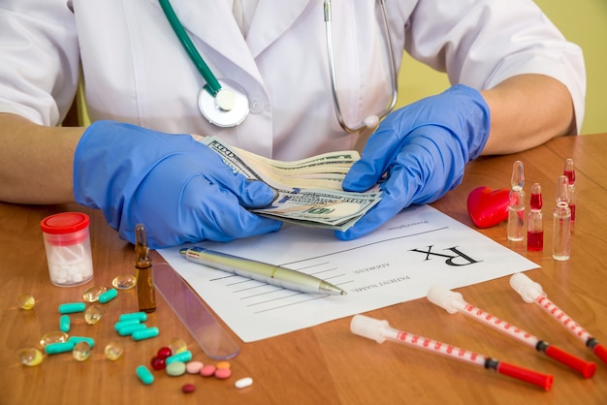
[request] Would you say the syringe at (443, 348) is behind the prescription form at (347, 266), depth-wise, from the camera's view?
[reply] No.
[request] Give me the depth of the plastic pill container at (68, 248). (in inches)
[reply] 32.4 in.
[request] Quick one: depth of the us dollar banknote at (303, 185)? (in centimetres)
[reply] 95.3 cm.
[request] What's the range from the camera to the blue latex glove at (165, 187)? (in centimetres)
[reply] 87.1 cm.
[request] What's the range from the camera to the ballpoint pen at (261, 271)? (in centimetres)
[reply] 81.6 cm.
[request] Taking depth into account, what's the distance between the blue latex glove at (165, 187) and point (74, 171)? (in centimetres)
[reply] 8.3 cm.
